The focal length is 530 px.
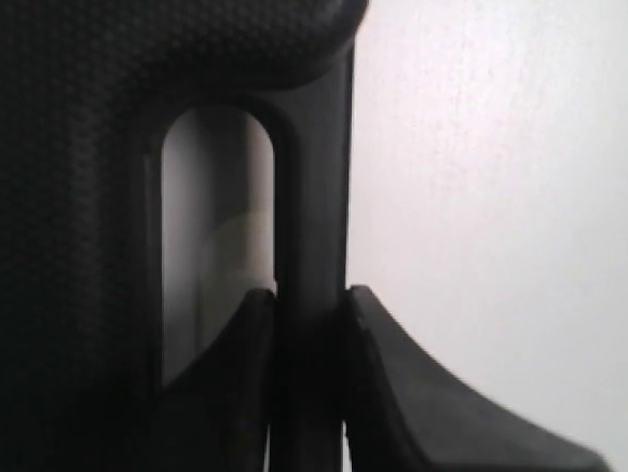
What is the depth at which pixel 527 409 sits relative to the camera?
164 mm

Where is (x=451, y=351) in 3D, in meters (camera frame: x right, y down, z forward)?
(0.039, 0.033, 0.155)

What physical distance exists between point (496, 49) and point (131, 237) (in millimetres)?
108

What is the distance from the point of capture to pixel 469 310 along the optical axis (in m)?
0.154

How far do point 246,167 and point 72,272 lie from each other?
0.061 metres

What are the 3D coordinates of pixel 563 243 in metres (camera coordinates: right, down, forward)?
(0.072, 0.002, 0.155)

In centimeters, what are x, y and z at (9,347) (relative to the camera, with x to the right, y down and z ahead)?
(-4.5, 1.6, 7.9)

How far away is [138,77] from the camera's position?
74 mm

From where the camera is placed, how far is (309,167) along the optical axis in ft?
0.317

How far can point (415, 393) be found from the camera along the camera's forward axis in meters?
0.075

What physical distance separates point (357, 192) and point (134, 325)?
0.072 meters

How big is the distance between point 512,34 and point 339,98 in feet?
0.234

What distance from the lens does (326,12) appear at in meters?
0.077

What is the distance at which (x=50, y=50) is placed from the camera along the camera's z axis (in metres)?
0.070

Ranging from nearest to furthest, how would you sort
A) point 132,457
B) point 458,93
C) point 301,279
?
point 132,457 → point 301,279 → point 458,93

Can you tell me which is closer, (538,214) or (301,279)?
(301,279)

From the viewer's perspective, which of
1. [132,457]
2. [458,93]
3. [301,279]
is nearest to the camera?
[132,457]

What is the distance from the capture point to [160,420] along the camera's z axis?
2.61 inches

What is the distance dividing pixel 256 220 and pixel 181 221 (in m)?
0.018

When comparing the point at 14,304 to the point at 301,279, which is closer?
the point at 14,304

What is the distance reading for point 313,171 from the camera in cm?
9.7

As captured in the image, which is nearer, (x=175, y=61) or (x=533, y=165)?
(x=175, y=61)
